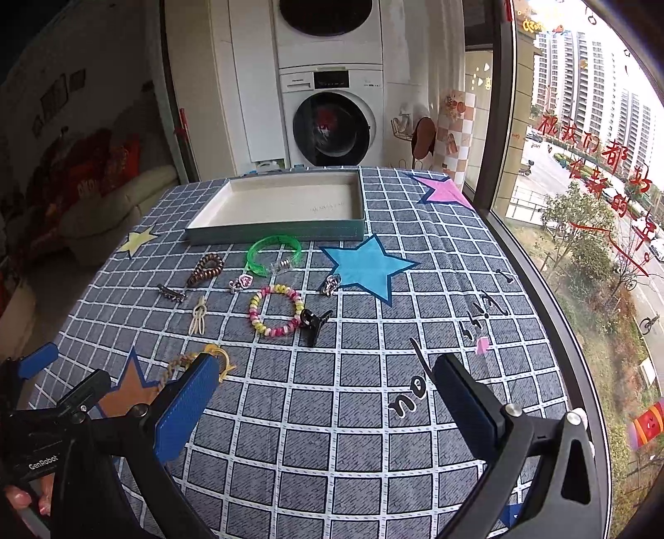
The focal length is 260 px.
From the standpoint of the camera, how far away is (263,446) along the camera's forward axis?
0.587 ft

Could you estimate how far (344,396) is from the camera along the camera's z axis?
0.21 meters

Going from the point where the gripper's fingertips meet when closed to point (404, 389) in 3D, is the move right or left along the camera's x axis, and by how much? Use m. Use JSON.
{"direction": "right", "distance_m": 0.071}

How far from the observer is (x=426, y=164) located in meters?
1.27

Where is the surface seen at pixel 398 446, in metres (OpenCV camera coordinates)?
(0.060, 0.134, 0.173)

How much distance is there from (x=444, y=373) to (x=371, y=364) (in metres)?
0.15

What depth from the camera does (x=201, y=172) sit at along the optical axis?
118.6 cm

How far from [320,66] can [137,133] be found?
1.29m

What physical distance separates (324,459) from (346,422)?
0.04 metres

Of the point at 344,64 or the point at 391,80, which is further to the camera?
the point at 391,80

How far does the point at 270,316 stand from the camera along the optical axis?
10.98 inches

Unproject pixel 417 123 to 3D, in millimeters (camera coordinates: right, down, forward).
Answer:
(499, -860, 1118)

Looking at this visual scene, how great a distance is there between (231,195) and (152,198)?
938mm

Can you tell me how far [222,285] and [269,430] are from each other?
201mm

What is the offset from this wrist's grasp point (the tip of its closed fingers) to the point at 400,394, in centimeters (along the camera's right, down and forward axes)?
(6.6, 6.3, 7.7)

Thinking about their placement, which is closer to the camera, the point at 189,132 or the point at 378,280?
the point at 378,280

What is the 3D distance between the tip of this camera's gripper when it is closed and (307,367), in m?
0.11

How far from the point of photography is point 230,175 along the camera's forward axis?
1260 millimetres

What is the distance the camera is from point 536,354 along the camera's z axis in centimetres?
20.8

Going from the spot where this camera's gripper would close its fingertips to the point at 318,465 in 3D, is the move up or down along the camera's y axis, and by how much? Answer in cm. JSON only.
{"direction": "down", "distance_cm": 11.0}

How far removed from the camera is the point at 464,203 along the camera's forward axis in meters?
0.45

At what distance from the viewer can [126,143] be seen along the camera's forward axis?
45.29 inches

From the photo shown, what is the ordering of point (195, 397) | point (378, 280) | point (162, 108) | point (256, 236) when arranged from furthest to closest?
point (162, 108)
point (256, 236)
point (378, 280)
point (195, 397)

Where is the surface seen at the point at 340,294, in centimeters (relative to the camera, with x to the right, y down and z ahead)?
(1.7, 1.3, 29.7)

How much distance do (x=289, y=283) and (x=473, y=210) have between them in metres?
0.39

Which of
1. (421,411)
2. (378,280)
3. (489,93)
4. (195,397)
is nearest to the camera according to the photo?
(195,397)
